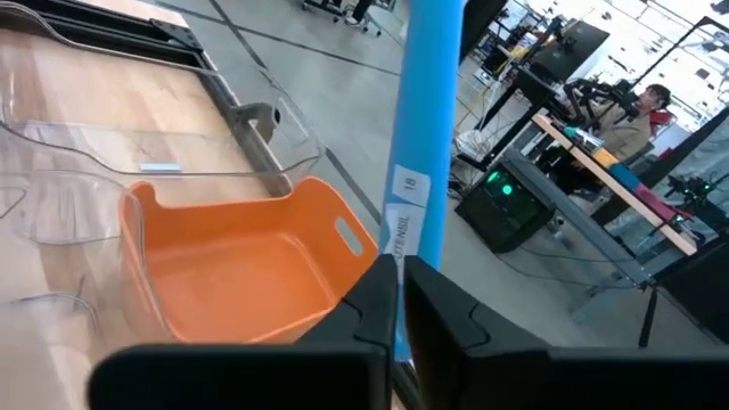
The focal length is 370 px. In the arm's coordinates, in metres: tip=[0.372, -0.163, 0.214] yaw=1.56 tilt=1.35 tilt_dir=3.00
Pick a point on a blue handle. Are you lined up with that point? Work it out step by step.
Blue handle: pixel (424, 136)
Where the gripper would land if lowered vertically: (401, 269)
Error right in the image ≈ -0.016 m, after correcting for the viewing angle (in raw pixels, the point is right of the landing spot)
Error up in the image ≈ 0.006 m
Image right, in the arm's axes = (cos(yaw), sin(yaw)) = (cos(1.56), sin(1.56)) = (0.011, 1.000)
Image up, in the arm's axes = (-sin(yaw), cos(yaw)) = (-1.000, 0.011)
Move = error right × image right + error up × image up = -0.016 × (0.011, 1.000) + 0.006 × (-1.000, 0.011) = (-0.006, -0.016) m
Goal = tip + move = (0.372, -0.163) + (-0.006, -0.016) = (0.366, -0.179) m
Distance to move = √((-0.006)² + (-0.016)²) = 0.017 m
Lined up (within 0.02 m)? 0.017 < 0.02, so yes
